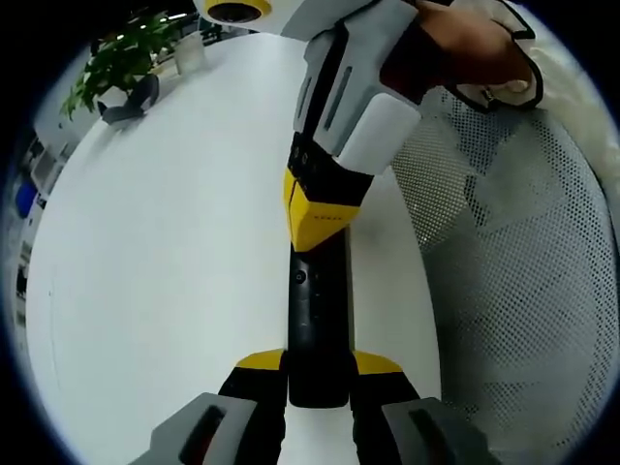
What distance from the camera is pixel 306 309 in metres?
0.122

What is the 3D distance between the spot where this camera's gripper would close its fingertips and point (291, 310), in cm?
1.9

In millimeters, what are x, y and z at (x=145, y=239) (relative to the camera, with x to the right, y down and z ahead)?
(-172, -8, 147)

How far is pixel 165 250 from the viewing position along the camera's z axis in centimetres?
14.5

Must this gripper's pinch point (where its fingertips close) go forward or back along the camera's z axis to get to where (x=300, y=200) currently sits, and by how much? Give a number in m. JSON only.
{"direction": "back", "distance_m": 0.035}

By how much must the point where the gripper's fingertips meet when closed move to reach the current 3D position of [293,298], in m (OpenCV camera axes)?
(-0.015, -0.018, 0.003)

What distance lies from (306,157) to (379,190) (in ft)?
0.356

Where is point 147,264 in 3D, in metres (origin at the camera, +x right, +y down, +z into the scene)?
(-0.160, 0.016, 0.139)

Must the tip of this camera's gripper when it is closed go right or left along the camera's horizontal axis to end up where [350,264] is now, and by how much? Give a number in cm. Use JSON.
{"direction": "right", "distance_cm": 2.3}

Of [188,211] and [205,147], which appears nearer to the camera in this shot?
[188,211]

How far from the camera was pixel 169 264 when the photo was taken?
5.54 inches

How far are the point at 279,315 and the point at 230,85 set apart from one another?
39.3 cm

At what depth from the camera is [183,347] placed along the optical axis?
118 millimetres

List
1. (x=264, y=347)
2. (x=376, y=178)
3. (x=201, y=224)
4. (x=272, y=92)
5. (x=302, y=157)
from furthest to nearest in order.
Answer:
(x=272, y=92), (x=376, y=178), (x=201, y=224), (x=264, y=347), (x=302, y=157)

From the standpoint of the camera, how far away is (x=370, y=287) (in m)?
0.144

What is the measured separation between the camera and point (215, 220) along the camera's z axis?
0.517ft

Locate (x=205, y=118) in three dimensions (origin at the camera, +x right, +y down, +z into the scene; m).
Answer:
(-0.165, -0.186, 0.217)

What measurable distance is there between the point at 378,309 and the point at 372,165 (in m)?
0.106

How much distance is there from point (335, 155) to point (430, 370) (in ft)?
0.525

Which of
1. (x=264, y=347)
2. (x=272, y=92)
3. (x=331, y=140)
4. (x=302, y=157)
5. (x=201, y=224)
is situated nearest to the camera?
(x=331, y=140)

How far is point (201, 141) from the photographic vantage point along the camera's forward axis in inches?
7.73

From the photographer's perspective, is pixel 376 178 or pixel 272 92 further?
pixel 272 92

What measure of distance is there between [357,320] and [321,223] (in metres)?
0.078

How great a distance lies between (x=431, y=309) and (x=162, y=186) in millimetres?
290

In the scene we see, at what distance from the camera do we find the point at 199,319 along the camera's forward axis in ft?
0.419

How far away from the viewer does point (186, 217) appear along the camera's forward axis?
158 millimetres
